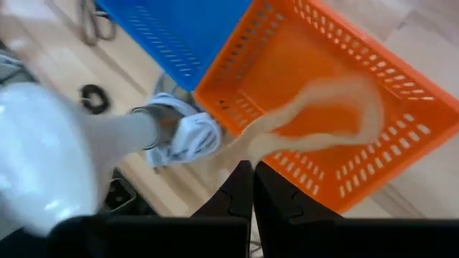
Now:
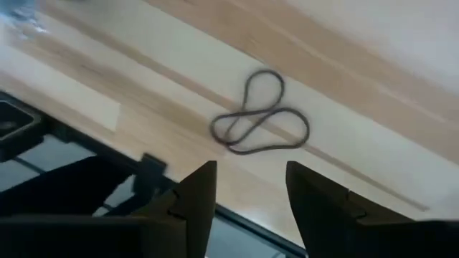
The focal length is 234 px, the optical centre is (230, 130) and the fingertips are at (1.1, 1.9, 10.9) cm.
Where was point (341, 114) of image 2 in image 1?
out of view
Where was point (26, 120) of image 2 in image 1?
[127, 196]
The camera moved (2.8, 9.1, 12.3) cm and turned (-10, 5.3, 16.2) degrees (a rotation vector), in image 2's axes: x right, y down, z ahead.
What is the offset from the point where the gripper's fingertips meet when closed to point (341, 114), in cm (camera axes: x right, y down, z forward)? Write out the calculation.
In image 1: out of view, so can't triangulate
Depth by eye ~ 16.1 cm
Right of the camera = (x - centre x) * depth / focal length = (341 - 230) * 16.1 / 234 = 7.6 cm
Down from the camera = (y - centre y) * depth / focal length = (114 - 130) * 16.1 / 234 = -1.1 cm
From the fingertips = (right, down, depth) - fingertips = (7.6, -1.1, 16.1) - (1.1, 1.9, 10.9) = (6.5, -3.0, 5.2) cm
Between the fingers? no
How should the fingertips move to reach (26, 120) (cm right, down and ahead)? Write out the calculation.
In image 1: (127, 196)
Lens distortion: small
Without the rotation = (127, 196) rotated by (10, -5.3, -16.2) degrees = (123, 185)
Disparity in x = 123 - 26 = 97 px
Pixels from centre = 123 - 230 = -107 px
Depth = (focal length * move right - pixels from centre * move ahead) / disparity = (234 * 2.8 - (-107) * 12.3) / 97 = (655.2 - (-1316.1)) / 97 = 1971.3 / 97 = 20.3 cm
Right of the camera ~ -17.9 cm
Down from the camera ~ -0.9 cm
From the fingertips = (right, down, depth) - fingertips = (-17.9, -0.9, 20.3) - (1.1, 1.9, 10.9) = (-19.0, -2.8, 9.4) cm
Between the fingers? no
